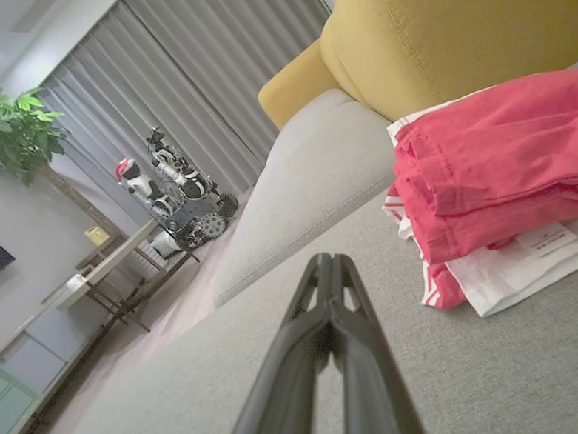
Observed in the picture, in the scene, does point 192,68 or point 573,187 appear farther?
point 192,68

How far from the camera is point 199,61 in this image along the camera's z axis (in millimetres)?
3589

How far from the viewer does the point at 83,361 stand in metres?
2.823

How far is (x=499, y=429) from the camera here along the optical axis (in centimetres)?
16.3

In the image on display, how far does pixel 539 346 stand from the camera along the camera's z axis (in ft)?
0.577

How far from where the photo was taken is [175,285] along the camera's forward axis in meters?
2.712

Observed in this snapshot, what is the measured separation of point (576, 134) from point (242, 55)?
370.2 centimetres

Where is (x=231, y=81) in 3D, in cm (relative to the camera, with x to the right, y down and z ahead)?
(-54.2, -129.1, 364.1)

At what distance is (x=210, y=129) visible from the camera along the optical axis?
381.0 cm

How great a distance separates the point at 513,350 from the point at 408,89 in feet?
1.713

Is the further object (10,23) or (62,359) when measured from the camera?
(10,23)

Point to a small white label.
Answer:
(546, 238)

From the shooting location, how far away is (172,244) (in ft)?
11.937

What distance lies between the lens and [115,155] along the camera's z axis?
3.955 metres

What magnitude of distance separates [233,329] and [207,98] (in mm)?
3581

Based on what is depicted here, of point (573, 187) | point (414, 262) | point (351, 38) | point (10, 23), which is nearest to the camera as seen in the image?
point (573, 187)

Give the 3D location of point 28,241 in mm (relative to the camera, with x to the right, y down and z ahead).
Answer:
(-1984, 194, 2967)

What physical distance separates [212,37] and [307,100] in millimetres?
1323
